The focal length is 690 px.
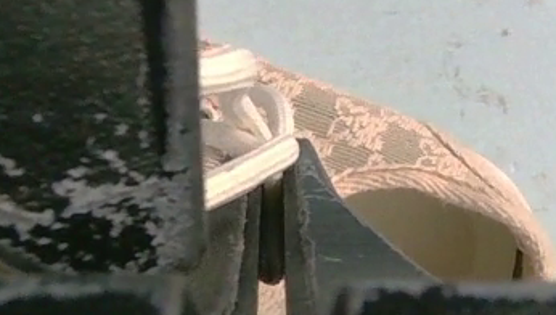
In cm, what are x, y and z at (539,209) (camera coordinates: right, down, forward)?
(10.0, 2.0, 26.8)

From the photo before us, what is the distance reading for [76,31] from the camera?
54mm

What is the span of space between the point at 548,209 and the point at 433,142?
106 mm

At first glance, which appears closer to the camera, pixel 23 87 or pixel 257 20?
pixel 23 87

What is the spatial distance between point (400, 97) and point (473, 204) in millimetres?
76

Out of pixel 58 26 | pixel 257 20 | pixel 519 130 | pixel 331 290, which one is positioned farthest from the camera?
pixel 519 130

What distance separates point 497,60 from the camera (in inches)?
10.31

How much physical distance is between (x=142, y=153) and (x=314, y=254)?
3.2cm

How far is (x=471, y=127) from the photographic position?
26.1 centimetres

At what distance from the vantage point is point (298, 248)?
9.1 centimetres

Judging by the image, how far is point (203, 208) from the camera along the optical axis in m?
0.07

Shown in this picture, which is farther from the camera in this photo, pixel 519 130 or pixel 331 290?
pixel 519 130

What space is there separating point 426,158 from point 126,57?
13.4cm

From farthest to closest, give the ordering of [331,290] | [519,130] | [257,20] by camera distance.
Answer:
1. [519,130]
2. [257,20]
3. [331,290]

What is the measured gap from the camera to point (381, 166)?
177mm

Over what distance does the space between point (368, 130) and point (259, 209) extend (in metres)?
0.08

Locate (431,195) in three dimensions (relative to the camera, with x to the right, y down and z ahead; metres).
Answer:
(0.040, 0.010, 0.184)

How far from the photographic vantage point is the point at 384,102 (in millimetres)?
253

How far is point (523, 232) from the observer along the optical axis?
0.643ft

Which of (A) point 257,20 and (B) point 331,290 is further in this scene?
(A) point 257,20

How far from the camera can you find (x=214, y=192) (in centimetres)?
10.7

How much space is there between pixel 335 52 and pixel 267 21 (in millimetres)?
27

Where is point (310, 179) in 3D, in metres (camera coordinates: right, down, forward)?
(0.006, 0.003, 0.116)
